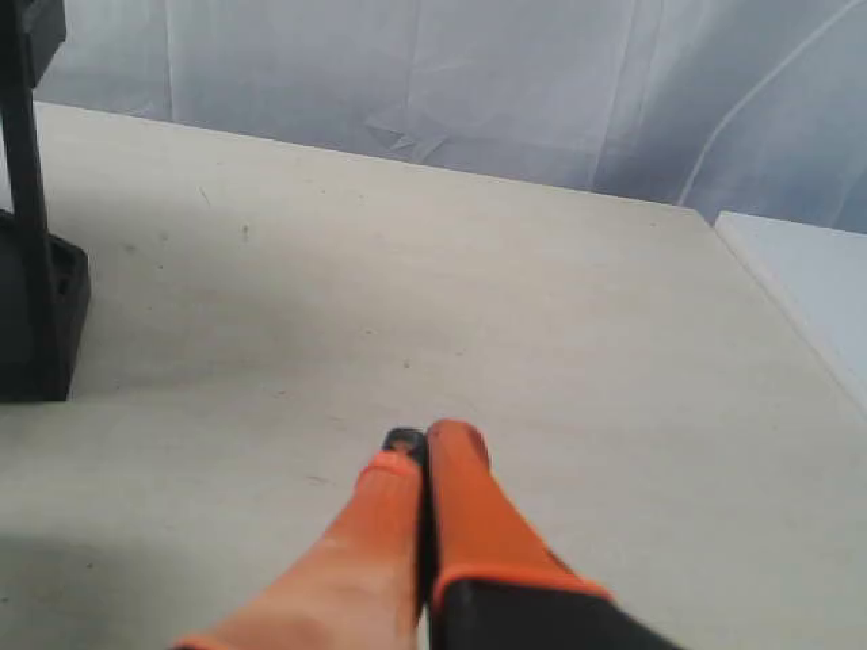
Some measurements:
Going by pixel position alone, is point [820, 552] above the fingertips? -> no
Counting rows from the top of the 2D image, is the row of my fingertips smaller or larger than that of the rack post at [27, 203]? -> larger
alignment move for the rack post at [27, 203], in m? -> 0.17 m left and 0.01 m up
